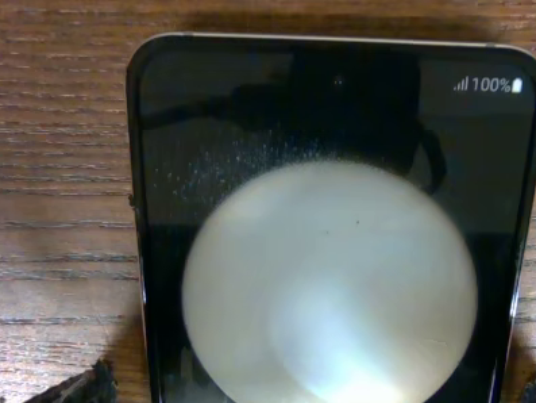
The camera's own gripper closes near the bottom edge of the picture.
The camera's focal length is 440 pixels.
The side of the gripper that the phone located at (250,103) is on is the left.
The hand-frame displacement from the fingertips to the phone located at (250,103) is 0.5 inches to the left, 2.4 inches up and 0.3 inches forward.
